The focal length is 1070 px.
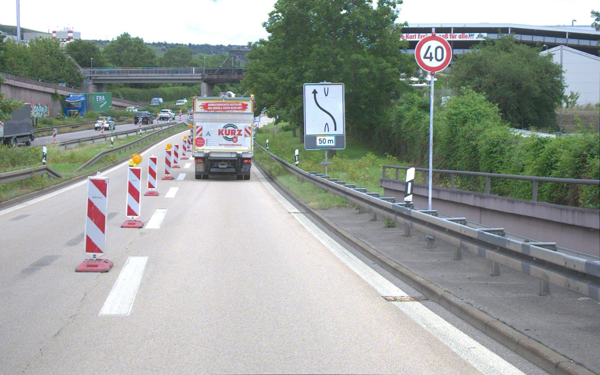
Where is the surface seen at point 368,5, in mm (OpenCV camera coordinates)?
(3913, -9781, 58996)

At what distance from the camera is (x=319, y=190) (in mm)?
34395

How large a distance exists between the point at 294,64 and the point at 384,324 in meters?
62.8

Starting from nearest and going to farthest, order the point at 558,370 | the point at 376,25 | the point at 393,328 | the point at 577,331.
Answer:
the point at 558,370
the point at 577,331
the point at 393,328
the point at 376,25

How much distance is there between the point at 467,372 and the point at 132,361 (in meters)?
2.60

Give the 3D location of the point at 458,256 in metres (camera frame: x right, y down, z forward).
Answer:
(2.41, 1.08, 16.05)

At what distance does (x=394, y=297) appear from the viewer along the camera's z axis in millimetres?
12612

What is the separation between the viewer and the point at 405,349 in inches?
359

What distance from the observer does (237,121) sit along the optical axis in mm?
44105

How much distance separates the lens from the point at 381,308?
1156 cm

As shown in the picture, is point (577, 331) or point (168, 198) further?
point (168, 198)

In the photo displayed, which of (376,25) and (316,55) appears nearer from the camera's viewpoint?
(376,25)

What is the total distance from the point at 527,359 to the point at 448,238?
20.0 feet

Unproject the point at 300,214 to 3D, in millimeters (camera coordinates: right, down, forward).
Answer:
(66, 788, 27332)

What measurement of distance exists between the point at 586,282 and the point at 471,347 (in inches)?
43.8

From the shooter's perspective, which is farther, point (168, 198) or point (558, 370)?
point (168, 198)

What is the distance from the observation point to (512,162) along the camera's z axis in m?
33.7

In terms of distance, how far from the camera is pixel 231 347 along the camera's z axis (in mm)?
8989

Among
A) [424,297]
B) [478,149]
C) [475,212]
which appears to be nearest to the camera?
[424,297]

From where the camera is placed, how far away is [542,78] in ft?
221

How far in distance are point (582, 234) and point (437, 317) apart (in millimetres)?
2904

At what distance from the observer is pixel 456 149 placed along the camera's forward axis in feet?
140

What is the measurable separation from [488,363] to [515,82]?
61.1 m
